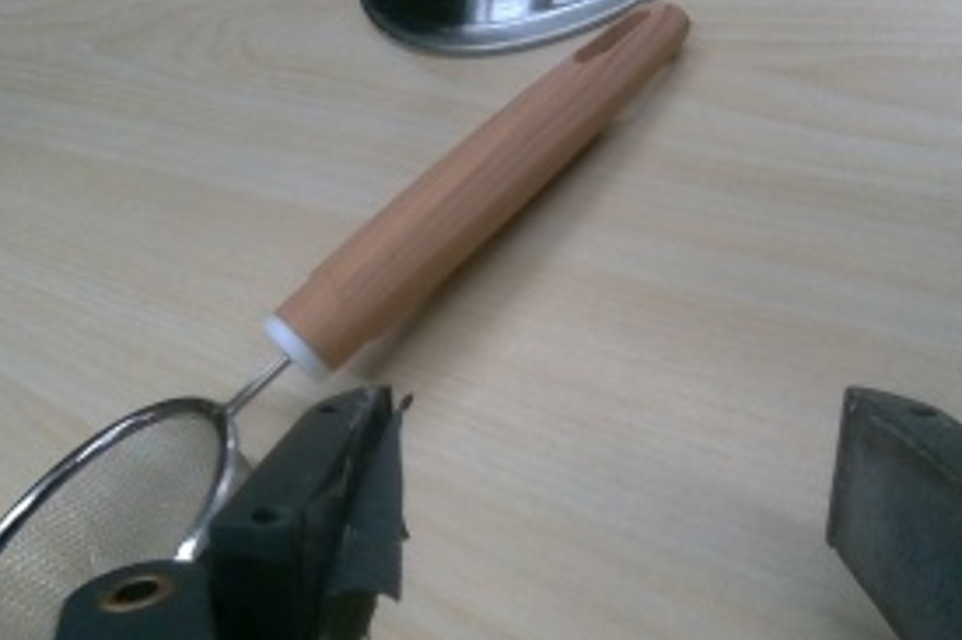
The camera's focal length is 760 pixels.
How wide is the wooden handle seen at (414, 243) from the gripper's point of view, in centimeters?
~2.0 centimeters

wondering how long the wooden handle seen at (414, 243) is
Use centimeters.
~11.8 centimeters

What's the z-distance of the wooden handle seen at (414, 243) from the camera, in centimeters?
~15.8 centimeters

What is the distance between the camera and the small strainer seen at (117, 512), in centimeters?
~17.8 centimeters

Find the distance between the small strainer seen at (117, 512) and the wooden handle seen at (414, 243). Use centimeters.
~9.6 centimeters

